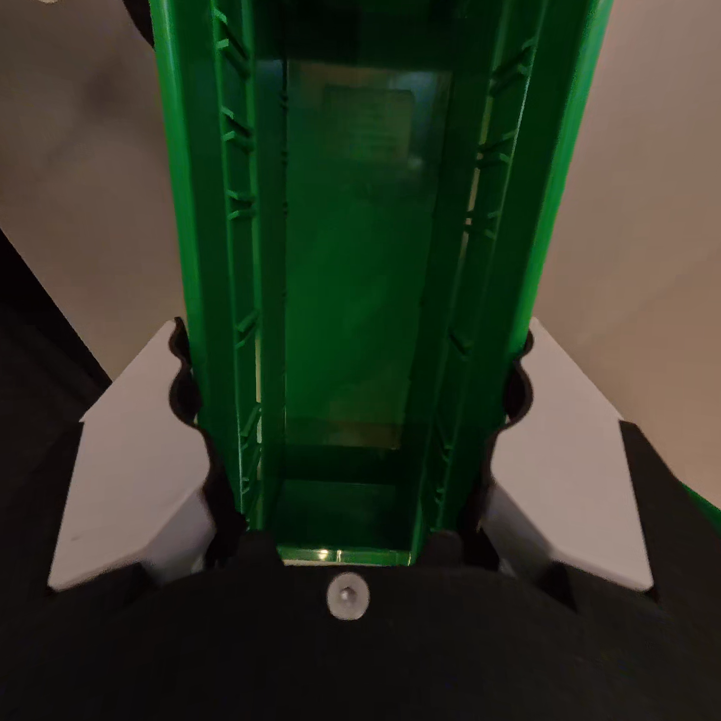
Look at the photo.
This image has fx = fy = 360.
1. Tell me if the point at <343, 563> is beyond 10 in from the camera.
no
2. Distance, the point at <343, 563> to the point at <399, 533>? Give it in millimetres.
37 mm
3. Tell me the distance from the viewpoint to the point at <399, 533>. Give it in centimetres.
I'd estimate 22.5 cm.
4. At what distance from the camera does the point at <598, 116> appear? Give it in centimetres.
Around 17.6 cm.
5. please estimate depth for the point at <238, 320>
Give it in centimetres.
That's 13.6 cm.
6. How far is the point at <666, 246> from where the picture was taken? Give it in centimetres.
It's about 20.1 cm away.
